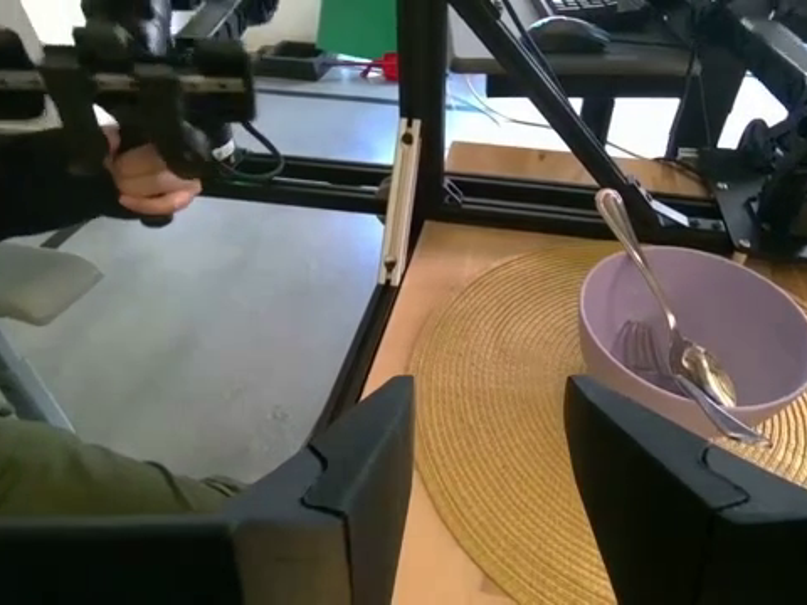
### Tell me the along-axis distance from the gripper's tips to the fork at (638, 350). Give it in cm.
28 centimeters

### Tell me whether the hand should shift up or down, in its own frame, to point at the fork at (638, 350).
down

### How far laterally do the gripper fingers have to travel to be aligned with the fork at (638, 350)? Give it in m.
0.14 meters right

